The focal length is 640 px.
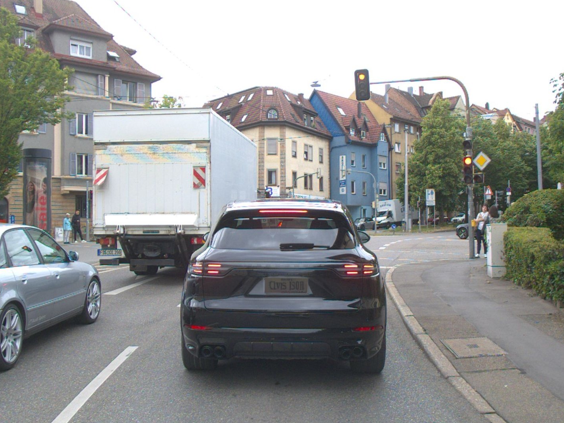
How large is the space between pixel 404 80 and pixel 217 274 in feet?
57.4

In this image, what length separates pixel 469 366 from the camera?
636 centimetres

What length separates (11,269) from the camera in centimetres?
635

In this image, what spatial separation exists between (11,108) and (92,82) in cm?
2757

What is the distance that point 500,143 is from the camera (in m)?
75.4

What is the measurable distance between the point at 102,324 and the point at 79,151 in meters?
47.0

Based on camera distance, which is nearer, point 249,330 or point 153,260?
point 249,330

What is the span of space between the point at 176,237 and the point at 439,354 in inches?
292

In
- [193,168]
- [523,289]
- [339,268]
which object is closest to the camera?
[339,268]

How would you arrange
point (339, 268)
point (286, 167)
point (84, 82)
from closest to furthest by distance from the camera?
point (339, 268)
point (84, 82)
point (286, 167)

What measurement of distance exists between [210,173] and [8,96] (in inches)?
700

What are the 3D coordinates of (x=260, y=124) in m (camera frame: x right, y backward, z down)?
(-2.37, -68.95, -8.92)

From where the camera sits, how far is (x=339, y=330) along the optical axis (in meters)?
5.58

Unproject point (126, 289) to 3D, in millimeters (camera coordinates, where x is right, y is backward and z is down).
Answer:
(-3064, -12588, 1464)

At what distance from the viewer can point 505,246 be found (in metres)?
12.9

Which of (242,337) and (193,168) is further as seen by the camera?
(193,168)

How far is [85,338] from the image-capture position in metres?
7.90

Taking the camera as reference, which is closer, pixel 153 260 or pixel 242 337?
pixel 242 337

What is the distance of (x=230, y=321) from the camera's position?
5.58m

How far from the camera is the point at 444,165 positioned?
209ft

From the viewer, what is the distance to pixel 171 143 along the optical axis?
13260 mm

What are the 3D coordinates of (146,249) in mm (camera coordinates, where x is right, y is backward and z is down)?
(-2810, -13216, 745)

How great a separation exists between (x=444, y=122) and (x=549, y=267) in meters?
59.0
